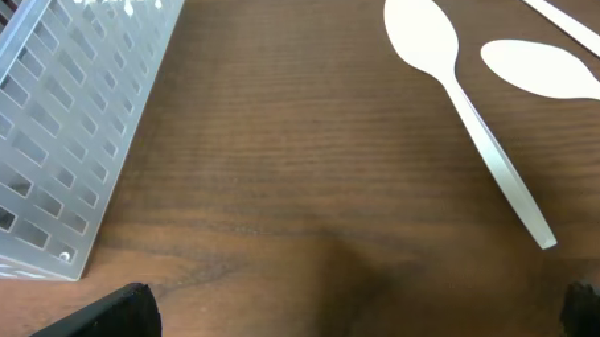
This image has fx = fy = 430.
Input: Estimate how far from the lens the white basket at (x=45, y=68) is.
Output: 0.171 metres.
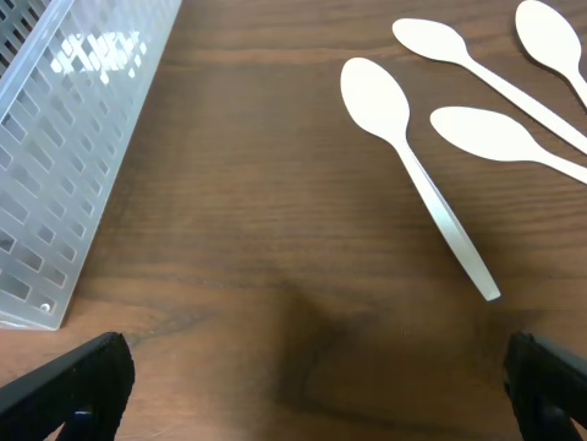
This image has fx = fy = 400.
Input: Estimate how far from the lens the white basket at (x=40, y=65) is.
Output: 0.177 metres.
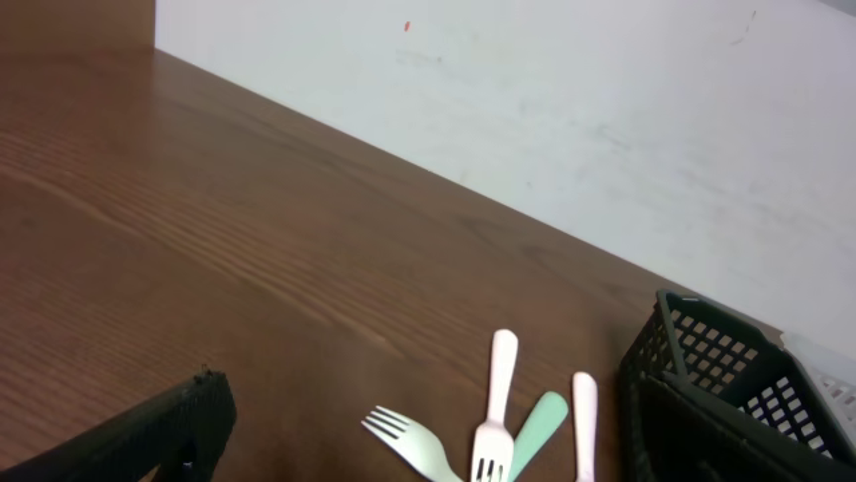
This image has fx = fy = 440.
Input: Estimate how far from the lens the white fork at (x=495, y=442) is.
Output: 0.300 metres.
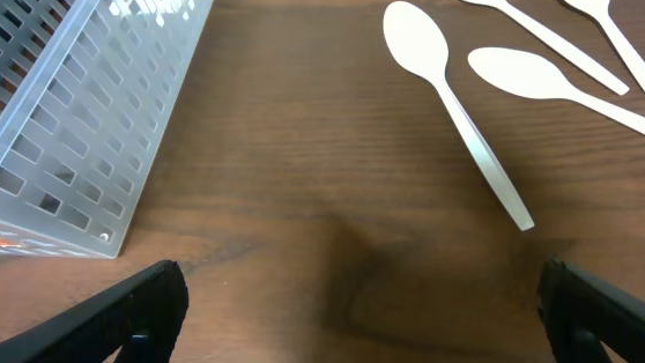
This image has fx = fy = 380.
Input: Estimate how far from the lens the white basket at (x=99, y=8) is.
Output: 0.177 metres.
